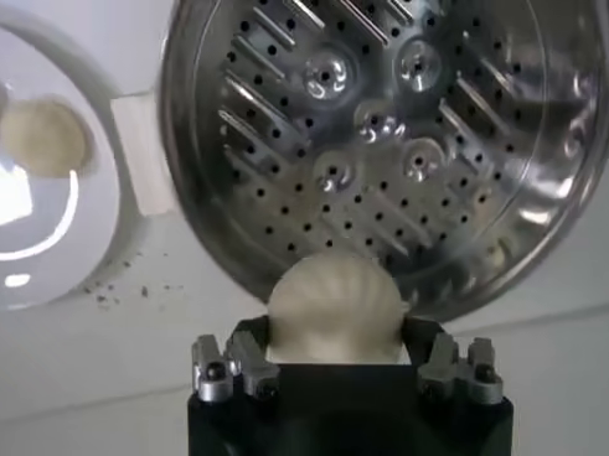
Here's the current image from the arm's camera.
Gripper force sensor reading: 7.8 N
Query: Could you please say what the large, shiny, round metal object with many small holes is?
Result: A metal steamer basket
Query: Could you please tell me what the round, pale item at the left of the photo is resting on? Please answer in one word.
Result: Plate
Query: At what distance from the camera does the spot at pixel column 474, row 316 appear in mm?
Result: ~560 millimetres
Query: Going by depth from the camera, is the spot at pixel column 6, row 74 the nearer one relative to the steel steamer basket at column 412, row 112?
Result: No
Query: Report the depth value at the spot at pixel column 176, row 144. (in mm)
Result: ~259 millimetres
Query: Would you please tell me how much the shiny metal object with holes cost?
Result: I'm sorry, but I can't tell its price from the photo.
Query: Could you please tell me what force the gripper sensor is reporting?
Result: 7.8 N
